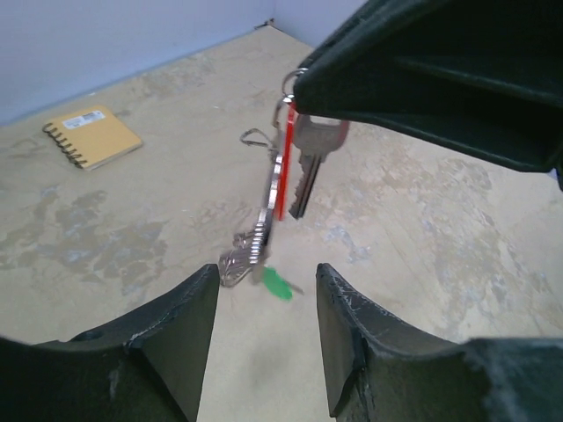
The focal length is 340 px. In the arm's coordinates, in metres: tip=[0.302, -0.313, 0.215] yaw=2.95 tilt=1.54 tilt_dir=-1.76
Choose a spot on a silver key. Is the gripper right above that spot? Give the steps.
Silver key: pixel (318, 140)
Going straight down, the gripper lands at: (252, 388)
Error right in the picture: about 0.015 m
Error up in the picture: about 0.027 m
Picture right, in the arm's axes = (cos(yaw), sin(yaw)) = (cos(2.95), sin(2.95)) = (-0.982, 0.190)
Picture up, in the arm's axes = (-sin(yaw), cos(yaw)) = (-0.190, -0.982)
Move = error right * picture right + error up * picture up = 0.015 * (-0.982, 0.190) + 0.027 * (-0.190, -0.982) = (-0.020, -0.024) m
Goal = tip + move = (0.302, -0.313) + (-0.020, -0.024) = (0.282, -0.337) m
Distance to move = sqrt((-0.020)^2 + (-0.024)^2) = 0.031 m
Lined up (within 0.02 m)? 0.031 >= 0.02, so no
